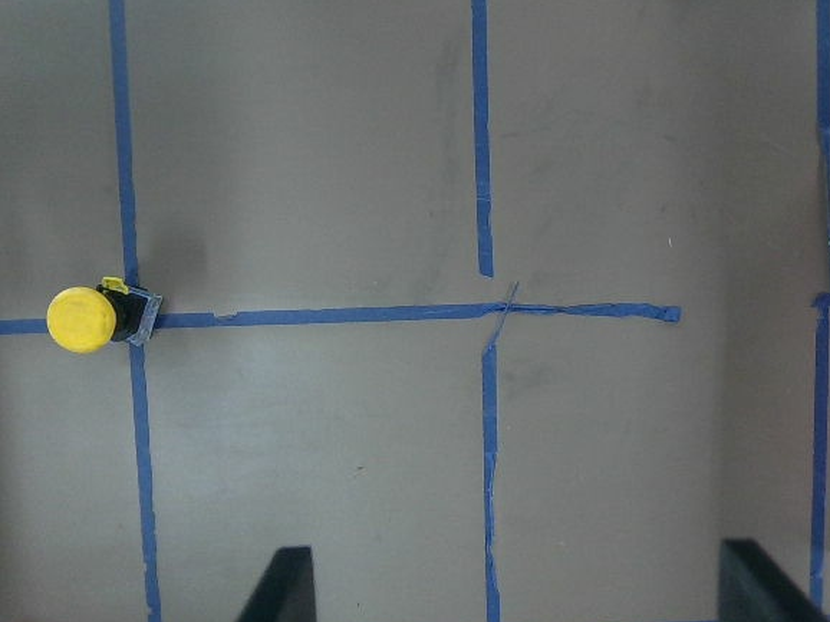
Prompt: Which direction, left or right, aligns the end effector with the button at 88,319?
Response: Left

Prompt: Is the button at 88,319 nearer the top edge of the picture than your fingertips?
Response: Yes

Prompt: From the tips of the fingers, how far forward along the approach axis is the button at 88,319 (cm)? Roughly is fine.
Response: ~22 cm

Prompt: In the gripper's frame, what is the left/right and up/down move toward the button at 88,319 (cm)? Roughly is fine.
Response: 23 cm left, 3 cm up

